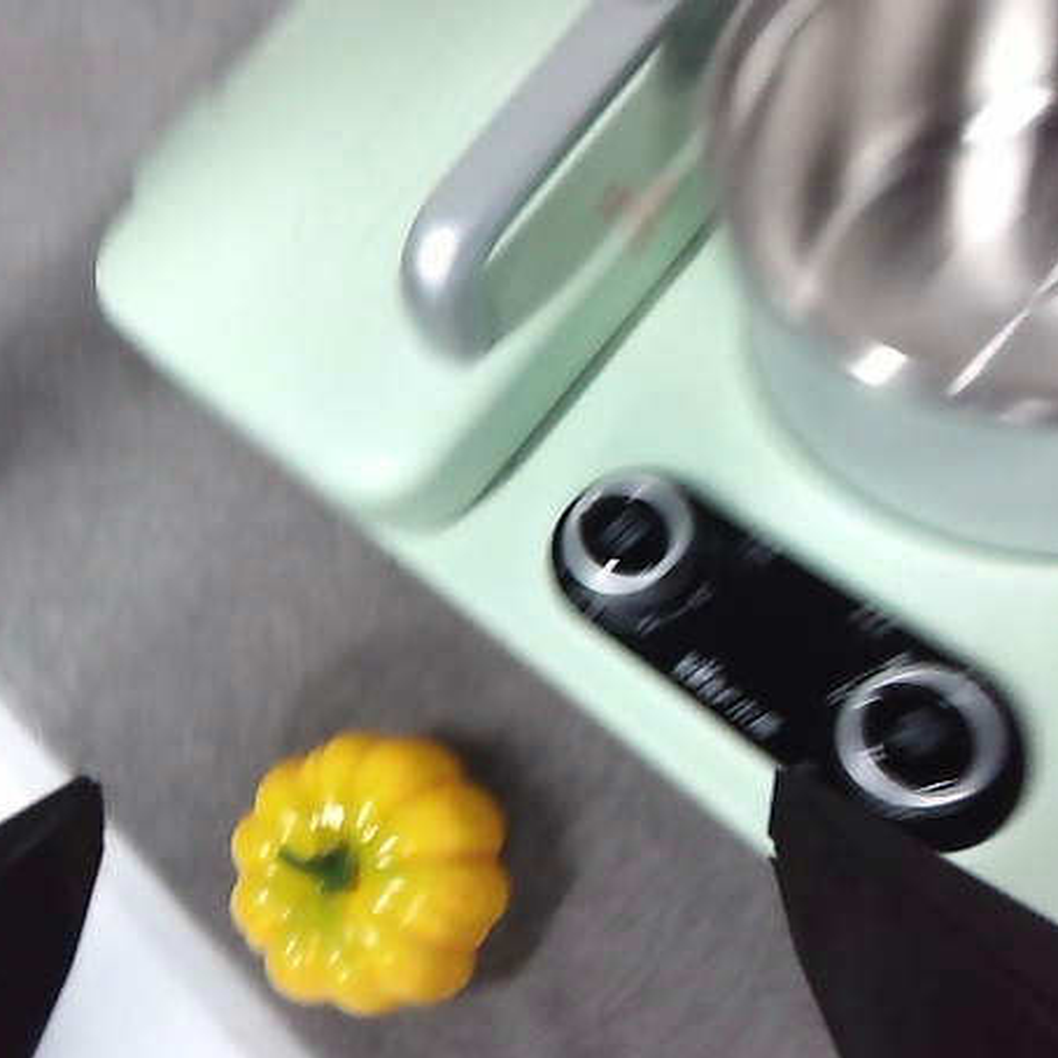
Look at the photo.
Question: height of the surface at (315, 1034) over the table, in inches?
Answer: ~0.0 inches

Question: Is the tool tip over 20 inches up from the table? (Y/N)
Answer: N

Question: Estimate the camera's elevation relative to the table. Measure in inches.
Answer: ~13.4 inches

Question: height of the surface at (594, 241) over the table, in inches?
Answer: ~3.5 inches

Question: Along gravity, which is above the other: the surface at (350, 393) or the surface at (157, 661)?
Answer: the surface at (350, 393)

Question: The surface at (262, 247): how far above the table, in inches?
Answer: ~3.6 inches

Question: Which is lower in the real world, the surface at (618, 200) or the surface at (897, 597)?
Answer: the surface at (897, 597)

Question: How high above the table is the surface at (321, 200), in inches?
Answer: ~3.6 inches

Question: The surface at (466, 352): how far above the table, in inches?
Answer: ~3.8 inches

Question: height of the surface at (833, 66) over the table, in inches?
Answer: ~4.7 inches

